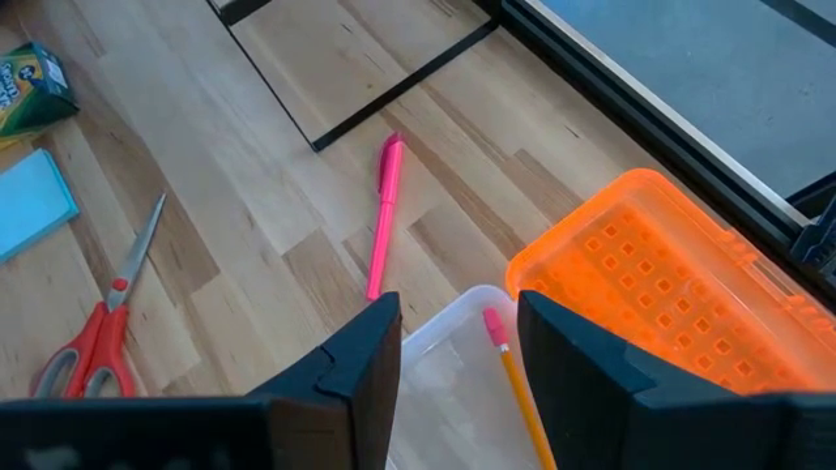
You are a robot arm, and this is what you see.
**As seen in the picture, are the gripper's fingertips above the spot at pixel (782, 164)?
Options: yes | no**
no

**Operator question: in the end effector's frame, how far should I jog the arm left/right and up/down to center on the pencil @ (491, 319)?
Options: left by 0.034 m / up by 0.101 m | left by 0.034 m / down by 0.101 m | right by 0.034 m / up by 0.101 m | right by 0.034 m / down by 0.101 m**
right by 0.034 m / down by 0.101 m

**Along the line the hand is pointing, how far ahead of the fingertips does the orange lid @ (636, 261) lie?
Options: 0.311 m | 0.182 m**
0.182 m

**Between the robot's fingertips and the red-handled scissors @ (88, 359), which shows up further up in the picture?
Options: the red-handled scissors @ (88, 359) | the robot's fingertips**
the robot's fingertips

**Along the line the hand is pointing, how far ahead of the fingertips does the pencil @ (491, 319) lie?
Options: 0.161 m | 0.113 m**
0.161 m

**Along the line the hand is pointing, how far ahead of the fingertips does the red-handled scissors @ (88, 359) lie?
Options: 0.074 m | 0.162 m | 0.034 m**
0.162 m

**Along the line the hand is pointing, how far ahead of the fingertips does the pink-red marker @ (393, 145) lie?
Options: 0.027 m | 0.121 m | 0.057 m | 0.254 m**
0.254 m

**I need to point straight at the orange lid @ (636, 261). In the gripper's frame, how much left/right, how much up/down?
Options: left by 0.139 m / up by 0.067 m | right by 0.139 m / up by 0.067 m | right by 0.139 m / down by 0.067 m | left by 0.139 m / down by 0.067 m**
right by 0.139 m / down by 0.067 m

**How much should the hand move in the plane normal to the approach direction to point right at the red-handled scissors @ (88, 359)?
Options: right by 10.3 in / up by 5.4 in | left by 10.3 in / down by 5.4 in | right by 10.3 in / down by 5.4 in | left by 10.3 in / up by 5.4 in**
left by 10.3 in / down by 5.4 in

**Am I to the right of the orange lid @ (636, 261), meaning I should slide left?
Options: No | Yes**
No

